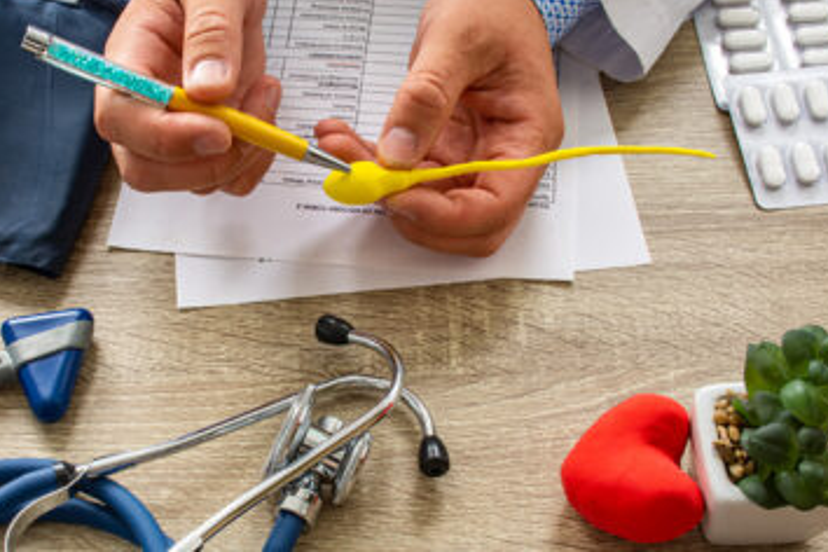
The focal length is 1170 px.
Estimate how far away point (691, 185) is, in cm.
58.0
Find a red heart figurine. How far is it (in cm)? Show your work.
Location: (635, 471)
Opposite edges: (632, 396), (639, 541)
Apparent size = sqrt((639 - 632)**2 + (541 - 396)**2) = 145 px
Actual size ~ 5.9 cm
Distance = focal length * actual size / apparent size = 1170 * 5.9 / 145 = 47.6 cm
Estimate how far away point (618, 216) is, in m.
0.575
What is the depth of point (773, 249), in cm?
56.0
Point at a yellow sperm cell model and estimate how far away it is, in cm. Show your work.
Location: (398, 181)
Opposite edges: (323, 185), (707, 153)
Apparent size = sqrt((707 - 323)**2 + (185 - 153)**2) = 385 px
Actual size ~ 17.5 cm
Distance = focal length * actual size / apparent size = 1170 * 17.5 / 385 = 53.2 cm
